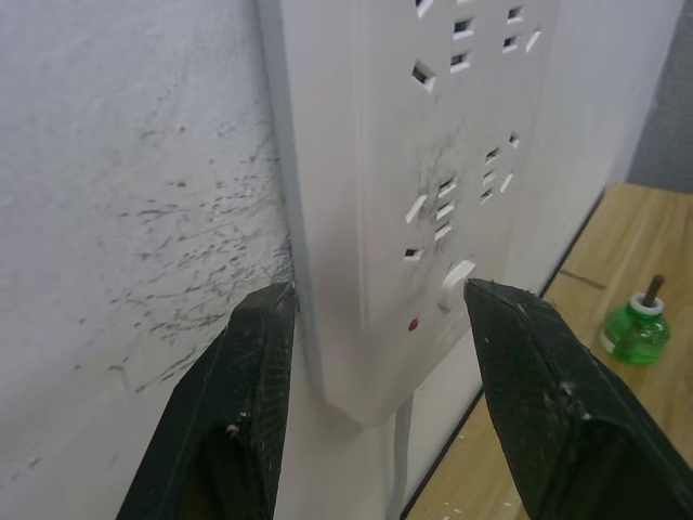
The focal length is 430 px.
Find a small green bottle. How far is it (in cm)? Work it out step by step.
Location: (637, 330)
Edge pixels: (626, 304), (663, 349)
Size in pixels = sqrt((663 - 626)^2 + (349 - 304)^2) = 58 px
Physical size ≈ 4.6 cm
Depth = focal length * physical size / size in pixels = 430 * 4.6 / 58 = 34.1 cm
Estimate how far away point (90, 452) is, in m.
0.090
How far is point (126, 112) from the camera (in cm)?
7.3
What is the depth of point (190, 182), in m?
0.087
